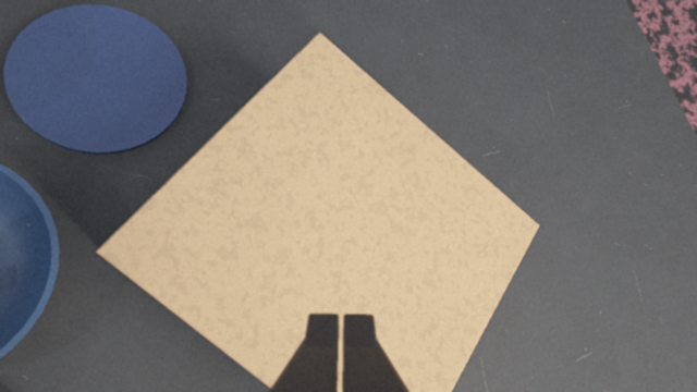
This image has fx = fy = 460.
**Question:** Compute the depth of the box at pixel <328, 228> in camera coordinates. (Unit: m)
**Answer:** It's about 0.216 m away.

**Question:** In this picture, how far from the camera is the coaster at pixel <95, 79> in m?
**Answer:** I'd estimate 0.263 m.

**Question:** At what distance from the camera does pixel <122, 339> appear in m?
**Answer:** I'd estimate 0.237 m.

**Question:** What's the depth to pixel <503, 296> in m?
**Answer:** Close to 0.318 m.

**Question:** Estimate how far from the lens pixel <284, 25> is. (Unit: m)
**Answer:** I'd estimate 0.317 m.

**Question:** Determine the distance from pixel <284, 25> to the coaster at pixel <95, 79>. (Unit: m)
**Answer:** Best guess: 0.126 m.

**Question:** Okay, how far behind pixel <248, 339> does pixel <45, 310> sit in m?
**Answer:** Close to 0.038 m.

